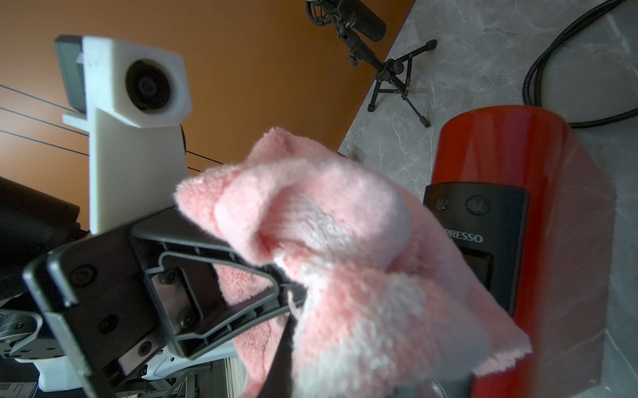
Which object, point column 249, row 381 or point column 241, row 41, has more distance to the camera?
Point column 241, row 41
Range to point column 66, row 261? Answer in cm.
Approx. 8 cm
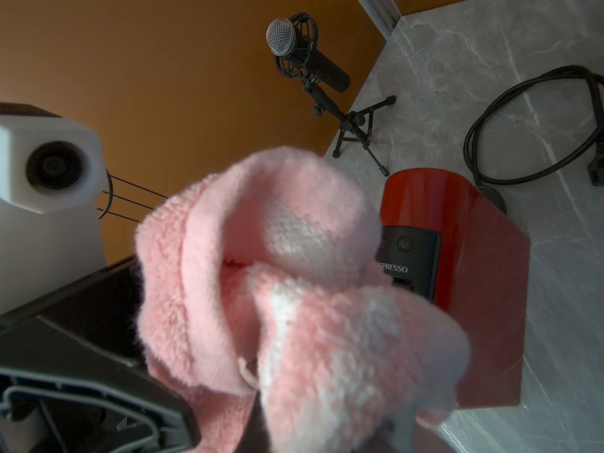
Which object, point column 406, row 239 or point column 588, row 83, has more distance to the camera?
Point column 588, row 83
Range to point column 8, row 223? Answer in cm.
Approx. 10 cm
